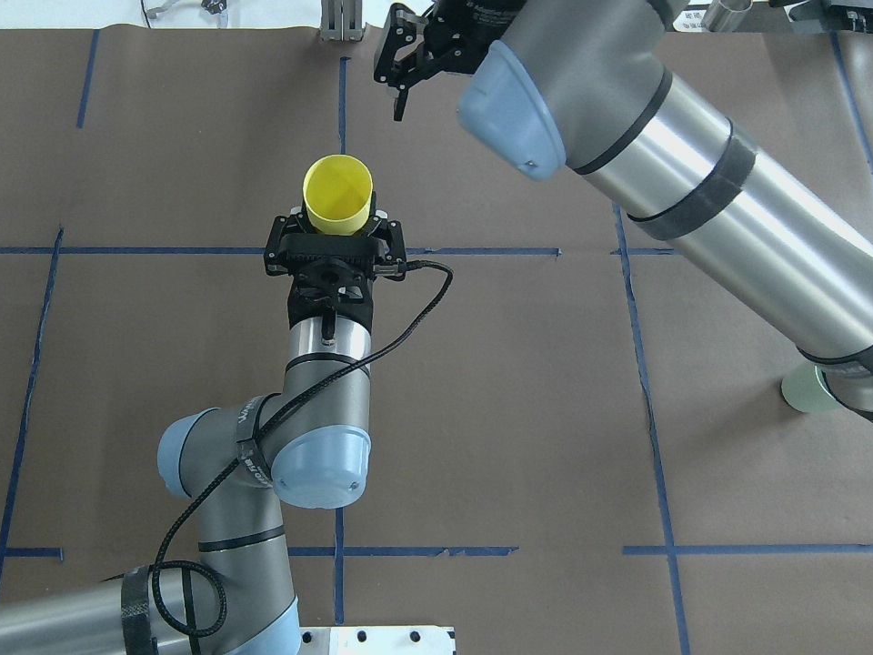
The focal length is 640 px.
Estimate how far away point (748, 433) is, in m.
0.815
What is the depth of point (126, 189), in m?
0.932
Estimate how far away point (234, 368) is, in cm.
83.6
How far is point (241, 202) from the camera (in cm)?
92.7
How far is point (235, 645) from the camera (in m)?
0.514
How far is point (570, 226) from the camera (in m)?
0.915
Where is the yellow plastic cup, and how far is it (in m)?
(337, 189), 0.632 m
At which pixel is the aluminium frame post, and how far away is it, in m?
(341, 20), 0.992 m
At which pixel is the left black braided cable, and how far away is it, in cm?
(169, 524), 76.4 cm
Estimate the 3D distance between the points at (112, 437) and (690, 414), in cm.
73.9
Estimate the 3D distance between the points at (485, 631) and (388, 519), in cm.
16.4
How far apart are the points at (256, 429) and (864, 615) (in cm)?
74.8
